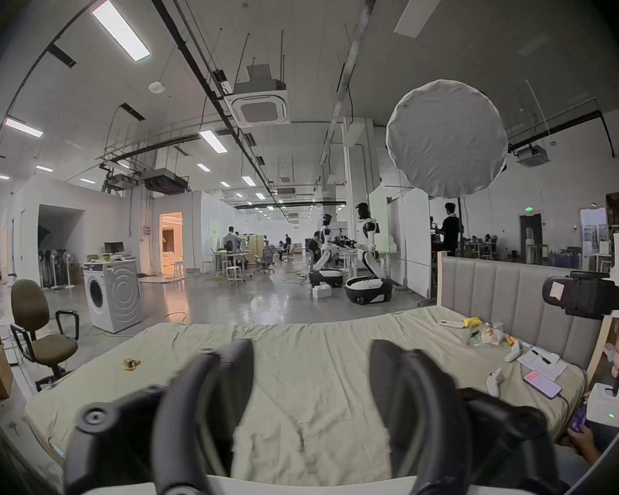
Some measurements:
Locate the bed and estimate the distance from the camera (m).
Answer:
(303, 348), 0.89 m
Please tell me the depth of the point at (213, 290) as seen from the camera. Report lengths in m. Reply in plain English.
Answer:
I'd say 4.54 m.
Which of the point at (196, 121) and the point at (404, 167) is at the greater distance from the camera? Reply in plain English.
Answer:
The point at (196, 121) is more distant.
